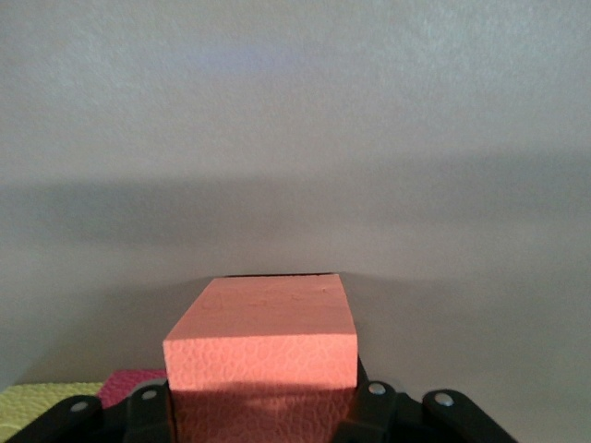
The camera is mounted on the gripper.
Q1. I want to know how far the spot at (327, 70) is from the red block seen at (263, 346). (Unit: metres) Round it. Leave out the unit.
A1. 0.11

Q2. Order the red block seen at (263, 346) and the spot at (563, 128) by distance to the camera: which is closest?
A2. red block seen at (263, 346)

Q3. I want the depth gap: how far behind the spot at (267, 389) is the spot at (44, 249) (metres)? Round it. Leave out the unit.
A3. 0.06

